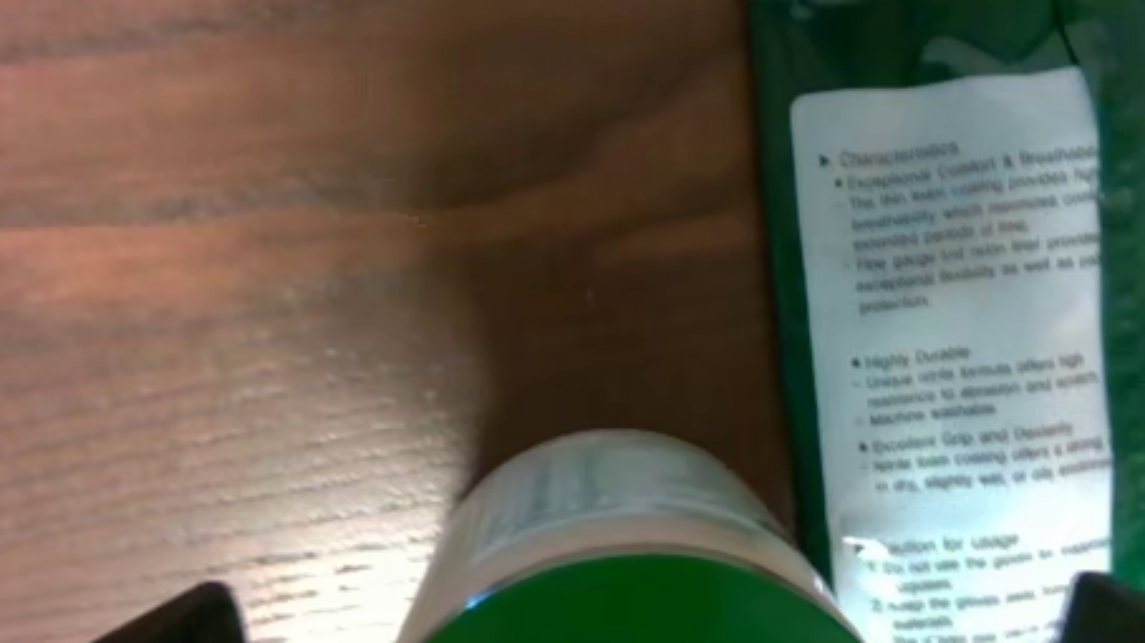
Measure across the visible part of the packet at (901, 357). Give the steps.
True size ~ 5.6 cm
Opposite edges: (783, 367), (1100, 341)
Size in the image = sqrt((1100 - 783)**2 + (367 - 341)**2) = 318 px
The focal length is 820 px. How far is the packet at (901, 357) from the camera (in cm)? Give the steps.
Depth = focal length * true size / size in the image = 820 * 5.6 / 318 = 14.4 cm
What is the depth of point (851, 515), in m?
0.148
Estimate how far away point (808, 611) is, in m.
0.086
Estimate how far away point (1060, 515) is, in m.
0.146
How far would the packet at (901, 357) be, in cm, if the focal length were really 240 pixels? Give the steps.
Depth = focal length * true size / size in the image = 240 * 5.6 / 318 = 4.2 cm
